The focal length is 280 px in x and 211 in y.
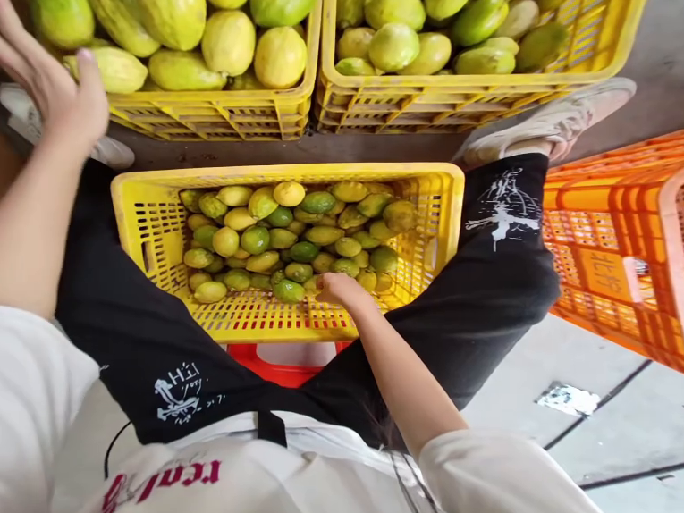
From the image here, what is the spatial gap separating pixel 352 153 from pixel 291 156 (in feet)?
0.434

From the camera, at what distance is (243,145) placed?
0.567m

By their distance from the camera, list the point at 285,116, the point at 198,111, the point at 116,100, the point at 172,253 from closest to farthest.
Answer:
the point at 116,100
the point at 198,111
the point at 285,116
the point at 172,253

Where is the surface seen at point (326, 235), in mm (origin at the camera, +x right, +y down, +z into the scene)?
(-35, -56, 557)

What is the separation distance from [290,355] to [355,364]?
40.9cm

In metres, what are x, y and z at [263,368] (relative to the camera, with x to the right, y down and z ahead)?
(-0.146, 0.270, 0.498)

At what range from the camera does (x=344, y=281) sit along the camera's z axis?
0.453m

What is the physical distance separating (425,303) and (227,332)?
0.319 m

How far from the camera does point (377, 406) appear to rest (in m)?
0.373

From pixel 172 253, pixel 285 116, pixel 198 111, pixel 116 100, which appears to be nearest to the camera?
pixel 116 100

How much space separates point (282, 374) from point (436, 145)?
0.681m

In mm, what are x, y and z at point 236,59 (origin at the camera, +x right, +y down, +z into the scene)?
(-120, -298, 287)

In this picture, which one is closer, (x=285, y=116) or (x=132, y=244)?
(x=132, y=244)

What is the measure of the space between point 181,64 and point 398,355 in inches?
20.45

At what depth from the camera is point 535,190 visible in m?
0.523

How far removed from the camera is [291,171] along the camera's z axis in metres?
0.367

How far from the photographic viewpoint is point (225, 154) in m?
0.572

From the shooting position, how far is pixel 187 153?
55.3cm

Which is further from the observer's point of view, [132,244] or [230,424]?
[132,244]

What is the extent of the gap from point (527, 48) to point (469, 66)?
0.358 feet

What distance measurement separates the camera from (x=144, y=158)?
539mm

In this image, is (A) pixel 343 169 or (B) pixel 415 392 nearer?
(B) pixel 415 392

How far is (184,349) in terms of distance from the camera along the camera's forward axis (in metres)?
0.350
